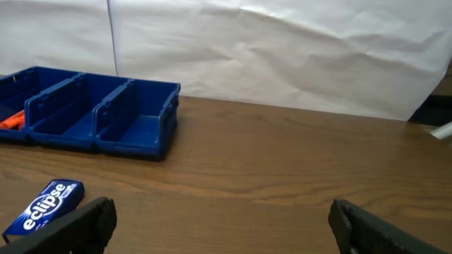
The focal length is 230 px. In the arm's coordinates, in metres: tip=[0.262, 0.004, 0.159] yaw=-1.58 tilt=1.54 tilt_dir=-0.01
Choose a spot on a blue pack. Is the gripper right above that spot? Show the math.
Blue pack: pixel (43, 207)
Where the gripper would land: below the image
Gap right in the image ~ -0.185 m
Gap up in the image ~ 0.098 m
Image right, in the arm's axes = (cos(yaw), sin(yaw)) = (cos(-1.58), sin(-1.58)) = (-0.009, -1.000)
Image up, in the arm's axes = (-sin(yaw), cos(yaw)) = (1.000, -0.009)
Move = gap right * image right + gap up * image up = -0.185 * (-0.009, -1.000) + 0.098 * (1.000, -0.009) = (0.100, 0.184) m
Goal = tip + move = (0.262, 0.004) + (0.100, 0.184) = (0.362, 0.188) m
Distance to move = sqrt(0.100**2 + 0.184**2) = 0.209 m
Lined up (within 0.02 m)? 0.209 >= 0.02, so no
